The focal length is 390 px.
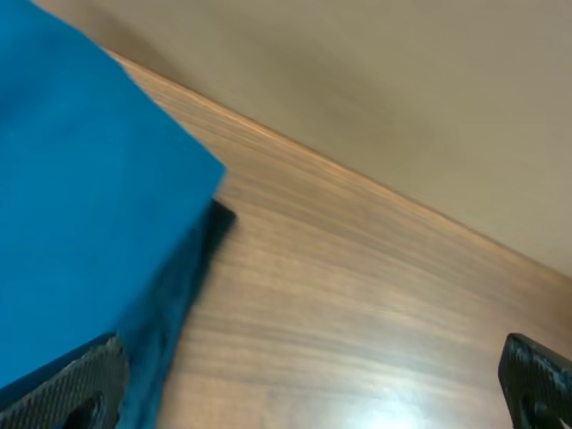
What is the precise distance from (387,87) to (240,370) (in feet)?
1.006

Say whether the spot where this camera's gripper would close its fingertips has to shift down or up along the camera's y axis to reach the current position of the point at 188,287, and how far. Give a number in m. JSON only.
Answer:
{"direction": "down", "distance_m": 0.027}

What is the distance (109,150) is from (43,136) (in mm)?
33

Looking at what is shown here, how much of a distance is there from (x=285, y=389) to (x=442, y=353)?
9.15 inches

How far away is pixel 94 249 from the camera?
0.220 m

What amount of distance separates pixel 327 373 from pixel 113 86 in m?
0.342

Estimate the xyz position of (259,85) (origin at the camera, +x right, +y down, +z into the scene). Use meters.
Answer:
(-0.027, -0.134, 0.405)

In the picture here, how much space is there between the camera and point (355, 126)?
426 mm

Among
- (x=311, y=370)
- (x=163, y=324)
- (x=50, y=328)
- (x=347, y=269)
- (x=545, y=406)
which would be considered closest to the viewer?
(x=545, y=406)

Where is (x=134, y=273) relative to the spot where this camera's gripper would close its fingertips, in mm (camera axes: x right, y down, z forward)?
(-92, -1, 131)

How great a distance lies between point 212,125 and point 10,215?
0.856ft

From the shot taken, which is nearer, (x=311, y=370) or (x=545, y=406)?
(x=545, y=406)

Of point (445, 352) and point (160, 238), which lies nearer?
point (160, 238)

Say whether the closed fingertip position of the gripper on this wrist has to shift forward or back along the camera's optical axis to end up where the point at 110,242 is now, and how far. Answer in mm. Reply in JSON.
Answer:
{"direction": "forward", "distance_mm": 131}

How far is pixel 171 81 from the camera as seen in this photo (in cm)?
43.4

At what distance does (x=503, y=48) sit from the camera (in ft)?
0.934

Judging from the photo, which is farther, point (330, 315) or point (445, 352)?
point (445, 352)

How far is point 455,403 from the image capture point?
48.6 cm

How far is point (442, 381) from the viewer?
48.7 cm

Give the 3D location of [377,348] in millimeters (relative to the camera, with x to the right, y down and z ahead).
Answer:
(110, 161, 456)

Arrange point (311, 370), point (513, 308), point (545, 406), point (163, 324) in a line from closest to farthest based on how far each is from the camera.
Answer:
point (545, 406)
point (163, 324)
point (311, 370)
point (513, 308)

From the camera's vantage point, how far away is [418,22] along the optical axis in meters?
0.285

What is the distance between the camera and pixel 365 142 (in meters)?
0.447

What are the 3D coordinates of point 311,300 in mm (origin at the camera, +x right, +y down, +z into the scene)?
(30, 97, 436)

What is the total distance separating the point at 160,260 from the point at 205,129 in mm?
233

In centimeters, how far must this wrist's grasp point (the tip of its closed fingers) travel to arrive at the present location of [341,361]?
36.6

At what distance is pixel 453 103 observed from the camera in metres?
0.353
